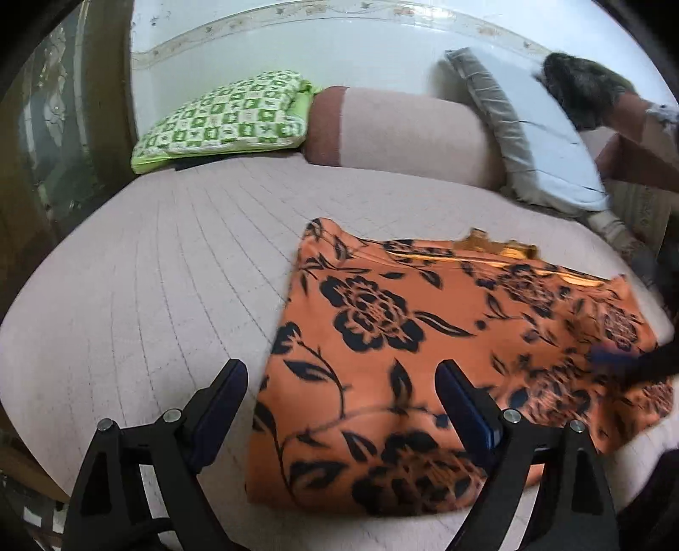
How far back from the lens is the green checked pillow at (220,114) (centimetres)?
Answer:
51
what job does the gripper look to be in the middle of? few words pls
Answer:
folding a garment on a bed
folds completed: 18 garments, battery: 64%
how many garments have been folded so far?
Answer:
18 garments have been folded so far.
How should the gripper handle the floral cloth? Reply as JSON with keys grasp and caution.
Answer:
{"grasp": "pinch the fabric near an edge or corner", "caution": "move slowly so it doesn't bunch up or drag"}
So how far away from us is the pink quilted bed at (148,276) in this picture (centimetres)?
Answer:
26
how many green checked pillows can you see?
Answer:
There is one green checked pillow.
